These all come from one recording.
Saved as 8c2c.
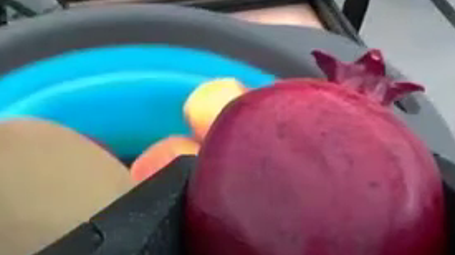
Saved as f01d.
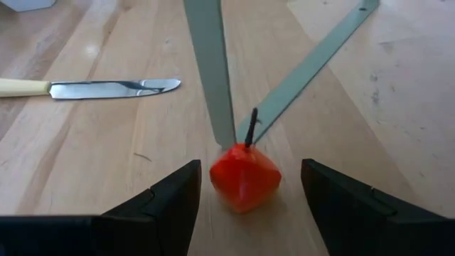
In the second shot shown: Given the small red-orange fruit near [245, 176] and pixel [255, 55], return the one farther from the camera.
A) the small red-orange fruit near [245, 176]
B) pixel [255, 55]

B

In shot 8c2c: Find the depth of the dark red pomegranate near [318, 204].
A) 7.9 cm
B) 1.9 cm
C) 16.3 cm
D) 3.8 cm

A

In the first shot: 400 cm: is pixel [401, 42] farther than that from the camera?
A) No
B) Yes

A

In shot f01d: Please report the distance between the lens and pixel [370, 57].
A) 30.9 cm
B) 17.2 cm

B

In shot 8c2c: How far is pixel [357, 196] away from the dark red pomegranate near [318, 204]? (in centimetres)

0.6 cm.

